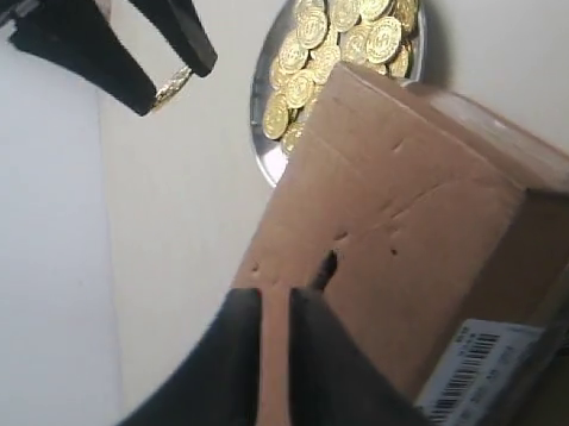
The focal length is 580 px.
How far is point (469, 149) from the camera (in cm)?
23.3
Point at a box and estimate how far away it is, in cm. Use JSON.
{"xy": [460, 229], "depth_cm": 23.1}
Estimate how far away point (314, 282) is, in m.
0.295
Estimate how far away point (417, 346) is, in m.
0.241
